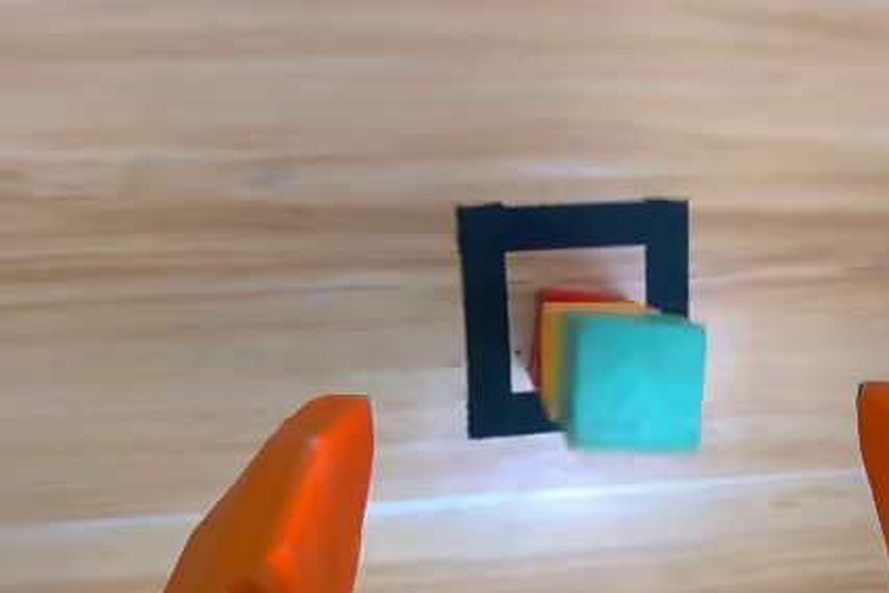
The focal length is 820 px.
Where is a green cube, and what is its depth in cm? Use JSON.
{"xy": [631, 389], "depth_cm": 25.1}
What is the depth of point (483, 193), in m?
0.35
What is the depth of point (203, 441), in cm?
35.6
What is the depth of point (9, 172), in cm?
33.0
